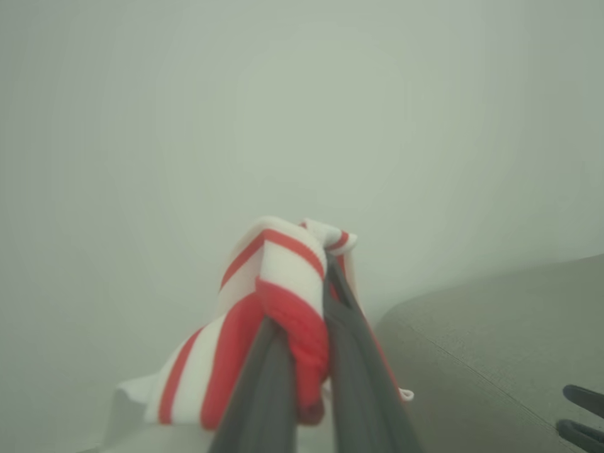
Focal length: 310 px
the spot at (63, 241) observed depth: 21 in
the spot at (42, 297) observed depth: 21 in
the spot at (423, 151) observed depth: 30 in
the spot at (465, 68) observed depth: 29 in
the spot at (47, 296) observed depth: 21 in
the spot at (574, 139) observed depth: 37 in
